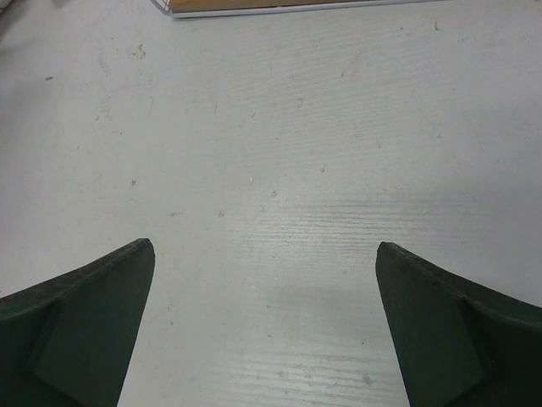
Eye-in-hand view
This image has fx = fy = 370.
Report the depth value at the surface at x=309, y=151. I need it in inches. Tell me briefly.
9.9 in or so.
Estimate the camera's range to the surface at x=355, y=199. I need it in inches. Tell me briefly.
9.2 in or so.
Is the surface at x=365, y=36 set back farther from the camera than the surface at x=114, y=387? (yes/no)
yes
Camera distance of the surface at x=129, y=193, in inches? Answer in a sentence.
I'd estimate 12.3 in.
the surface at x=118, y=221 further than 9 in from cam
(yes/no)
yes
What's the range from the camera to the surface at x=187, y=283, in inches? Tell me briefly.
Depth: 10.7 in.
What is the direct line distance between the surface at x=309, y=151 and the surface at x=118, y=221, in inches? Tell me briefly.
Best guess: 6.8 in.
